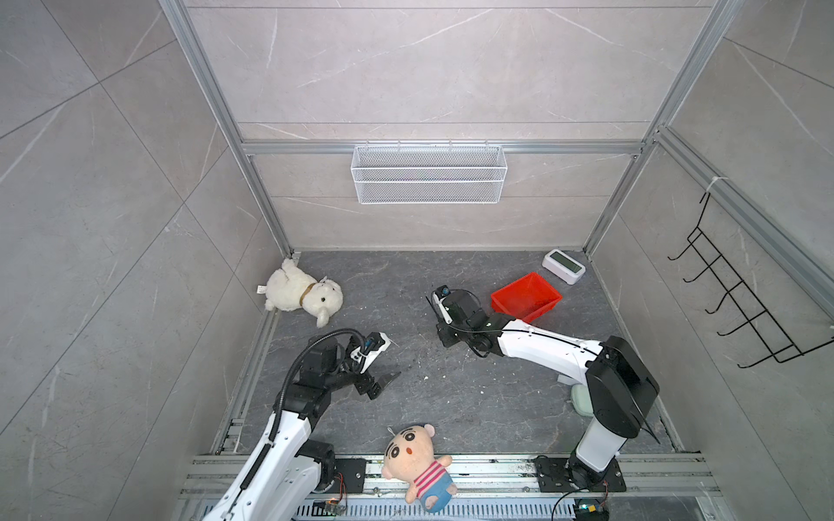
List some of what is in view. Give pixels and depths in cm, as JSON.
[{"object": "white plush lamb toy", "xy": [287, 288], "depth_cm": 100.1}, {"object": "cartoon boy plush doll", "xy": [409, 456], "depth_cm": 70.1}, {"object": "aluminium rail frame front", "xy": [487, 487], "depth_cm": 74.3}]
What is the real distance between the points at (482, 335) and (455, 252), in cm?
62.5
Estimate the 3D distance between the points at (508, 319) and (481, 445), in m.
0.373
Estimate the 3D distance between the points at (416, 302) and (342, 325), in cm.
25.6
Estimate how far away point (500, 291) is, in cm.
103.1
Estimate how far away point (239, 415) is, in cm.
86.4
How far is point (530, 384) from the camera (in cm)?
89.9
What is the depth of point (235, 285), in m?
0.943
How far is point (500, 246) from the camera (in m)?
1.271
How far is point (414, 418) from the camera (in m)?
0.840
